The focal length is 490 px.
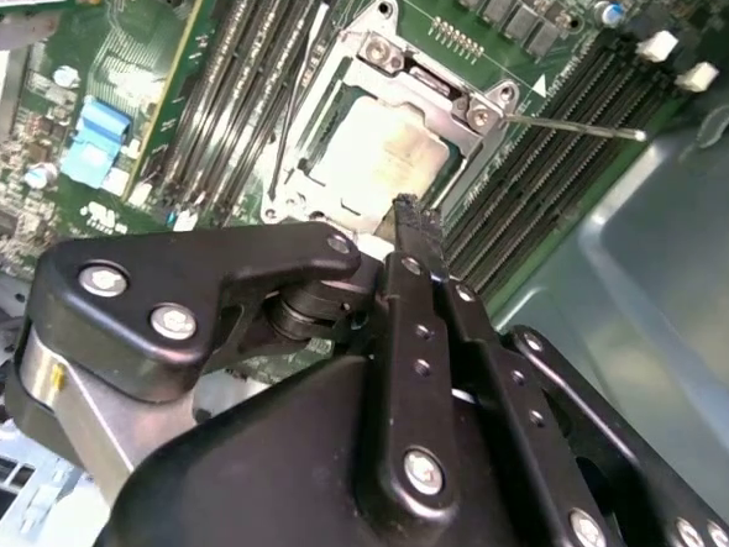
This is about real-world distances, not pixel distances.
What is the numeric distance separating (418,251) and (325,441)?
0.077 meters

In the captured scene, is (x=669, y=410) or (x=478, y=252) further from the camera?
(x=478, y=252)

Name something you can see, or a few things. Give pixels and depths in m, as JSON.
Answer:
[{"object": "cpu cover", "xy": [426, 78], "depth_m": 0.181}]

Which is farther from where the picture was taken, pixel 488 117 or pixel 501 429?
pixel 488 117

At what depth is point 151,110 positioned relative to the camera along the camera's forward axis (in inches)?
7.61

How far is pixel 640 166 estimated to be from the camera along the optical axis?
7.90 inches

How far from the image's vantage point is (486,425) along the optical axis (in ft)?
0.283

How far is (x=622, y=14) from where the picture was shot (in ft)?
0.557

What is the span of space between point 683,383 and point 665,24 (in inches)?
4.89

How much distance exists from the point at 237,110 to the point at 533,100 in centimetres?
11.5

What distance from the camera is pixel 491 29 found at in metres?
0.176

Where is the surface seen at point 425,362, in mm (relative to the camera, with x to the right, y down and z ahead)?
(11, 15, 85)

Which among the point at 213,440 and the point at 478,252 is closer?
the point at 213,440

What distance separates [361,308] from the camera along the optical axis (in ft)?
0.375

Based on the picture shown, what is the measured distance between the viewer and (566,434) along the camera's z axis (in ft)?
0.340

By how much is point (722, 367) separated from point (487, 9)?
0.444ft

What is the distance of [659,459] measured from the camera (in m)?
0.095

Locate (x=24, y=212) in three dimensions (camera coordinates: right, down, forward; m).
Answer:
(-0.152, -0.027, 0.218)
